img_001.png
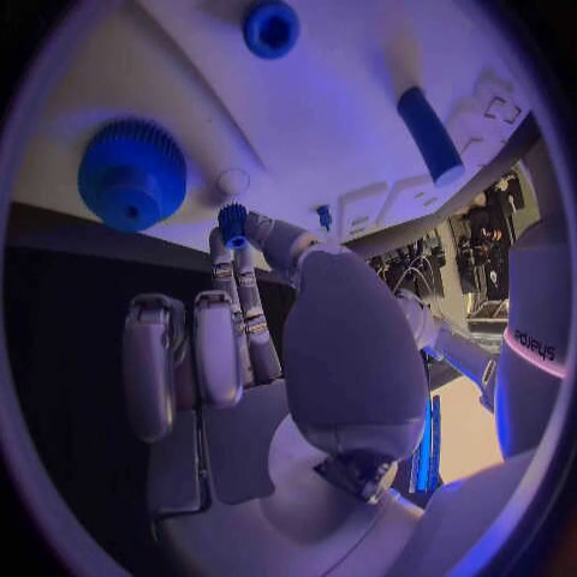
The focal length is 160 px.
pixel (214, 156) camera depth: 74 millimeters
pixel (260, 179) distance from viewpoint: 103 millimeters
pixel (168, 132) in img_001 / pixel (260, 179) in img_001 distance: 65 millimeters
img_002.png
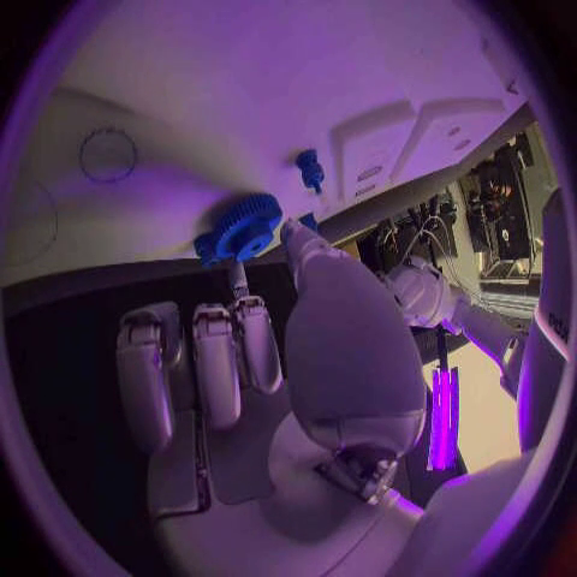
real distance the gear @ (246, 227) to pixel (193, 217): 41 millimeters
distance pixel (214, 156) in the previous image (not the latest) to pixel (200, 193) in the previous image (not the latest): 30 millimeters
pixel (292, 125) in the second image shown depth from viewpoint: 63 millimeters
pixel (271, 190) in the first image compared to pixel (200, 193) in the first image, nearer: Pixel (200, 193) in the first image
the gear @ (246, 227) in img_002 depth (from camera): 120 millimeters
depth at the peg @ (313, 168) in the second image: 88 millimeters
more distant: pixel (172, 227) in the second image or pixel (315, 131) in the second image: Pixel (172, 227) in the second image
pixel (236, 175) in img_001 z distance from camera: 94 millimeters
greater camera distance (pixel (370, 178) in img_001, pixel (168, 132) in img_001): Pixel (370, 178) in img_001
